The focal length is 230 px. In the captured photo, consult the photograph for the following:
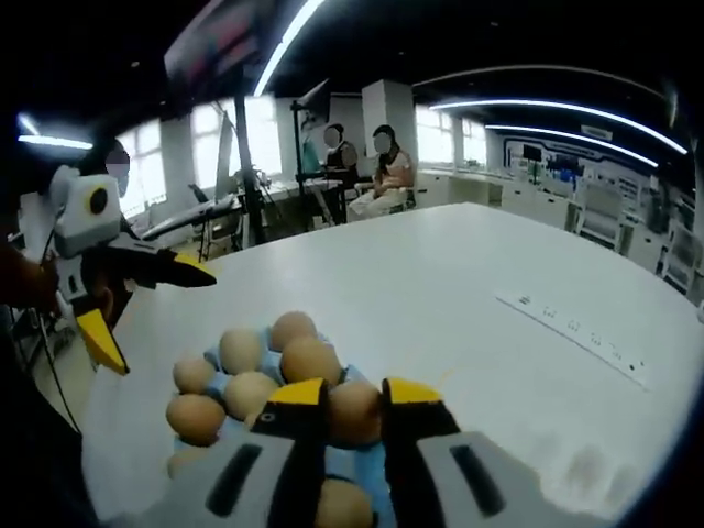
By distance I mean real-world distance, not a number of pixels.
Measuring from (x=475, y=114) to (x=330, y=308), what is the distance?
711.6cm

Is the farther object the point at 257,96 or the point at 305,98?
the point at 257,96

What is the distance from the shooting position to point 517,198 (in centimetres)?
185.0

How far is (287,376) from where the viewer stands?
14.5 centimetres

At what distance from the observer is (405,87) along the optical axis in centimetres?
317.3

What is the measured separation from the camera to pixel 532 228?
0.547 metres

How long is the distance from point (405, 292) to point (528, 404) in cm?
20.8

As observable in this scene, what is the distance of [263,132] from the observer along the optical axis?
3.443 m

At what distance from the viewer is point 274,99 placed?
3262 mm

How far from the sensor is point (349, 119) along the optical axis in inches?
156.20

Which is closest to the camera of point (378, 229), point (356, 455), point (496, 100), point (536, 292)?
point (356, 455)

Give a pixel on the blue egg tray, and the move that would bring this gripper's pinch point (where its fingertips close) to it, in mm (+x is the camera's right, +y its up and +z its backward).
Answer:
(370,466), offset (-3, -51, 34)

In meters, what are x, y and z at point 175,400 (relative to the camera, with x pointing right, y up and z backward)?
(-0.120, -0.087, -0.101)

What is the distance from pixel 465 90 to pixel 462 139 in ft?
6.413

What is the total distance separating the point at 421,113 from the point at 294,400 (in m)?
5.836

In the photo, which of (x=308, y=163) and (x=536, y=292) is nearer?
(x=536, y=292)

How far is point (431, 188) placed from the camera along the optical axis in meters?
2.909

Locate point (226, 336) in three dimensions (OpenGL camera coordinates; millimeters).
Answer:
(-108, -53, -167)
